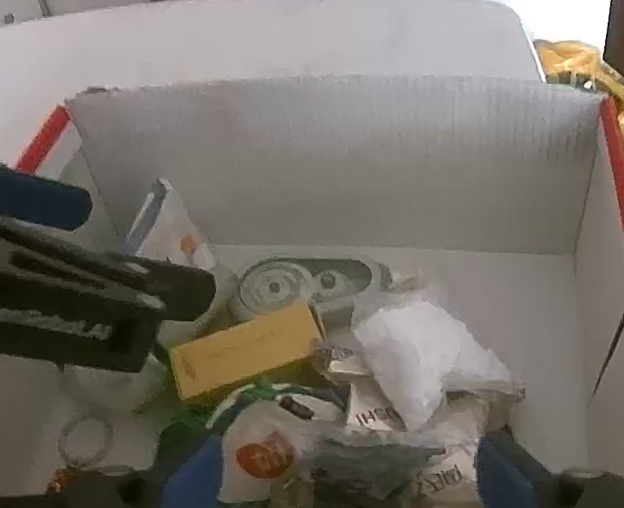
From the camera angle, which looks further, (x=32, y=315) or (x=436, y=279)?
(x=436, y=279)

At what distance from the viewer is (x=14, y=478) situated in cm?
27.9

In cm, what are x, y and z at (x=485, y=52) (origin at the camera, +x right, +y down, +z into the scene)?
(14.0, -16.7, 49.8)

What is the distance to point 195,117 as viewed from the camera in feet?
1.045

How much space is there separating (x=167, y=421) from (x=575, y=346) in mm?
202

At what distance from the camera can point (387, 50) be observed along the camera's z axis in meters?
0.514

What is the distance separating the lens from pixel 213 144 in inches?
12.94

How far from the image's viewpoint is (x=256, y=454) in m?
0.220

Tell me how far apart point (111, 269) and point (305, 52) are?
1.357 ft

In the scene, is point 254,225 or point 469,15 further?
point 469,15

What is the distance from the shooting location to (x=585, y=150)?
28.3 centimetres

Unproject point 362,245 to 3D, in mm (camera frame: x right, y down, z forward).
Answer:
(29, -5, 362)

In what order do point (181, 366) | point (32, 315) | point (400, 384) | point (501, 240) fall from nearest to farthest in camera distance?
point (32, 315) < point (400, 384) < point (181, 366) < point (501, 240)

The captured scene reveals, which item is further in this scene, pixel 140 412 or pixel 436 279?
pixel 436 279

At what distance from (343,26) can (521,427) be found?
0.403 meters

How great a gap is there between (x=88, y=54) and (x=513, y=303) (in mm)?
485

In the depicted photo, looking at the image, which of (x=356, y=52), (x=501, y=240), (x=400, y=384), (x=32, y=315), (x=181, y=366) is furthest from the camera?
(x=356, y=52)

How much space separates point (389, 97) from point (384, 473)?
6.73 inches

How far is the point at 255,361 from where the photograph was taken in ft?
0.923

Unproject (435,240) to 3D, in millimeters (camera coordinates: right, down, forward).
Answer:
(67, -8, 349)

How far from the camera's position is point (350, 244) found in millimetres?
362

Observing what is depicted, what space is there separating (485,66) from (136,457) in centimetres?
38.4

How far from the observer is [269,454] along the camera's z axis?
21.8cm
